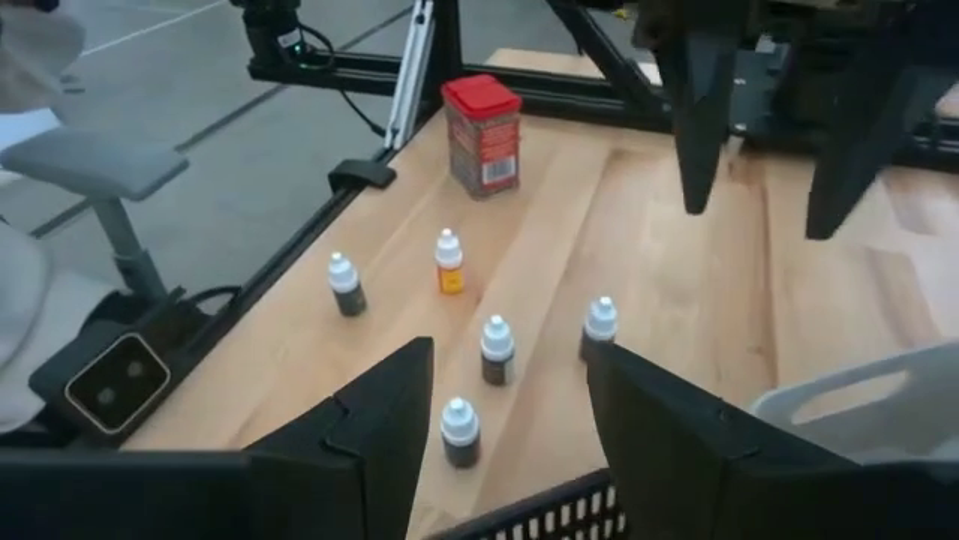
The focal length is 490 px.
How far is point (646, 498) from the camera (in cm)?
7.8
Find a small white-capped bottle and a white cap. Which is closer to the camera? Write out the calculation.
Small white-capped bottle: pixel (345, 276), depth: about 30.7 cm
White cap: pixel (460, 420), depth: about 22.4 cm
Depths: 22.4 < 30.7
Answer: white cap
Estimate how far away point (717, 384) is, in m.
0.276
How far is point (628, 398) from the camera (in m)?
0.083
